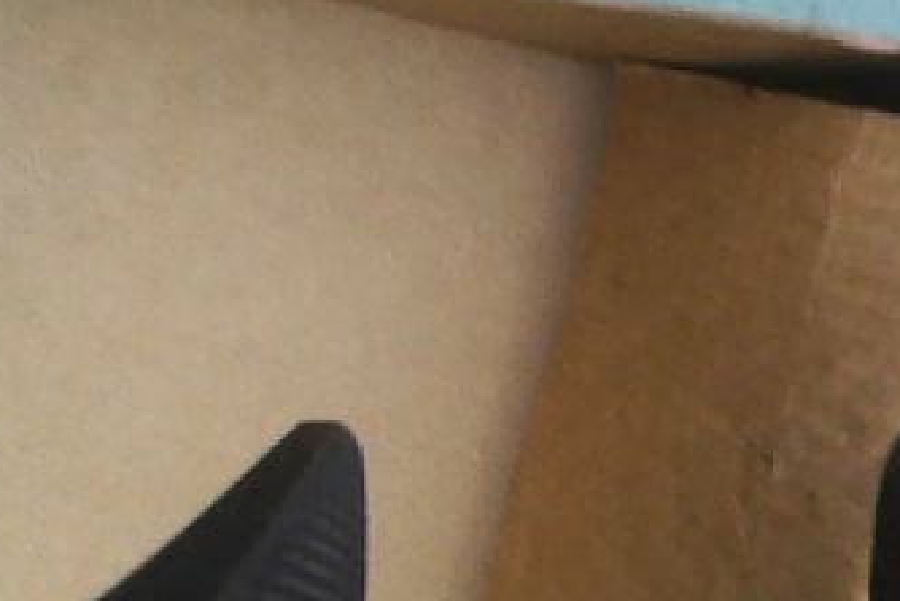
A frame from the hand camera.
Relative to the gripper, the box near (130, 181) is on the left.
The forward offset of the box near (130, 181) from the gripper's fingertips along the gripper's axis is 15 cm.
